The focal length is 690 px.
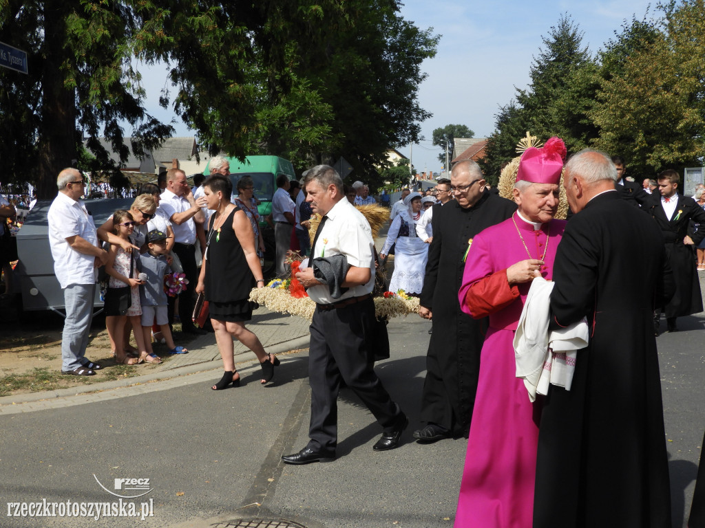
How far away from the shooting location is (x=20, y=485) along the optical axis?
14.3ft

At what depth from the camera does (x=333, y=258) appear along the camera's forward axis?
459cm

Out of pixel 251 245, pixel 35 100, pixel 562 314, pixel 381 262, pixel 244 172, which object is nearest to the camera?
pixel 562 314

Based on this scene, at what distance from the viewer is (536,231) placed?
364 centimetres

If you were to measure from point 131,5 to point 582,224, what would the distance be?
9693mm

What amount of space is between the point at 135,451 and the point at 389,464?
1.82 meters

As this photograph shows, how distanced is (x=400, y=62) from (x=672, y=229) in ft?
105

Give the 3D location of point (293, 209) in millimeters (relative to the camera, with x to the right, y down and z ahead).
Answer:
(-1159, -1078, 13672)

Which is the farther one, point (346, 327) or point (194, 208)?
point (194, 208)

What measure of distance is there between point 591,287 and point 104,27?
9248mm

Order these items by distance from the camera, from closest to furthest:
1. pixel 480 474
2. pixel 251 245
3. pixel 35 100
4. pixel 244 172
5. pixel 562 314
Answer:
pixel 562 314, pixel 480 474, pixel 251 245, pixel 35 100, pixel 244 172

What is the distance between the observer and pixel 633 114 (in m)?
30.6

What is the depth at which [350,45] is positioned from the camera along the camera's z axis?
108 ft

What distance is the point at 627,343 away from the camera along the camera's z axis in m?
2.96

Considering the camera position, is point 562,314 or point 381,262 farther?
point 381,262

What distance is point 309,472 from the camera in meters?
4.57

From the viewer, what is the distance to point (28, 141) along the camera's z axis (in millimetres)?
11648

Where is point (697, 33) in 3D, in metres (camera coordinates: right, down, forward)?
(13.51, -9.04, 27.17)

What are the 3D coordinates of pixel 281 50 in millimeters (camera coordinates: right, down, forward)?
(-1337, -4049, 13148)

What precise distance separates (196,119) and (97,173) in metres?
3.21

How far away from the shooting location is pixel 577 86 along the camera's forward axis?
39062 mm

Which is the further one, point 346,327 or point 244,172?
point 244,172

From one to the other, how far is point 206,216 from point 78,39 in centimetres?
346
